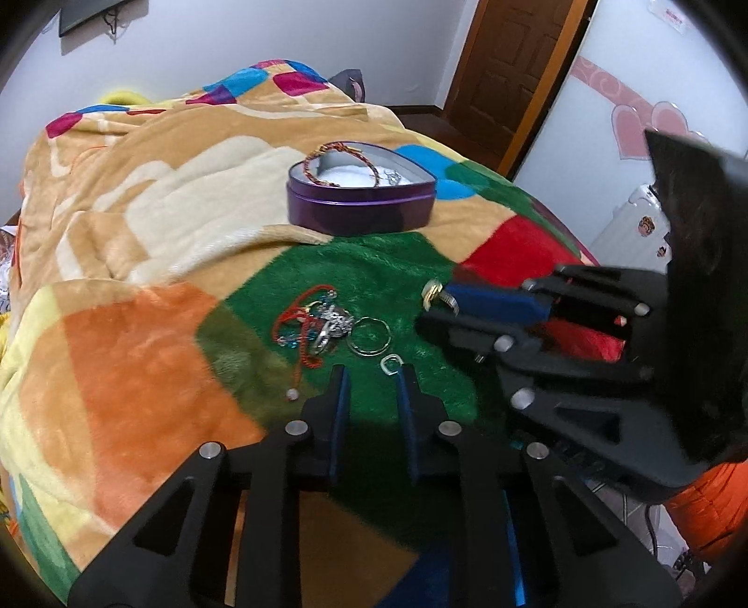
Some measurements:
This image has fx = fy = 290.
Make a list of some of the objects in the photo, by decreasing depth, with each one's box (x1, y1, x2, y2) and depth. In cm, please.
1. silver chain jewelry: [384, 169, 403, 186], 20.2 cm
2. red braided bracelet: [303, 141, 381, 188], 19.6 cm
3. red string bracelet: [271, 284, 336, 401], 14.4 cm
4. silver hoop: [310, 321, 332, 356], 13.6 cm

